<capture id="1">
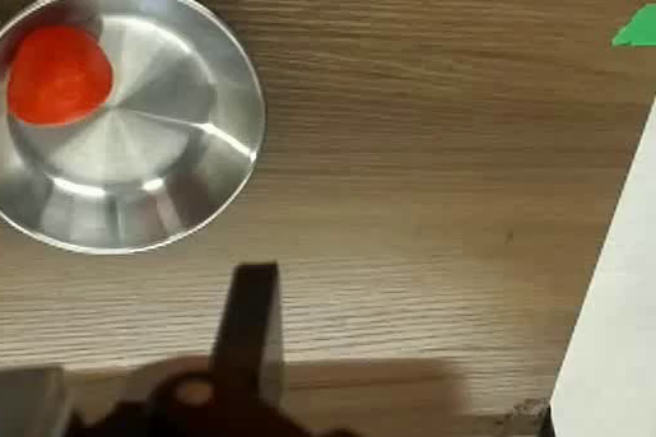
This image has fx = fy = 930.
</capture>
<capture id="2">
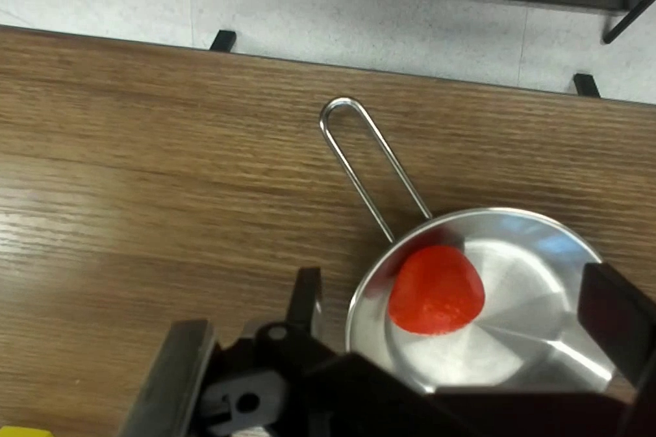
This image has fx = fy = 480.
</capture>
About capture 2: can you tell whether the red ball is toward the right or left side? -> right
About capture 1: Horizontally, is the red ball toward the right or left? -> left
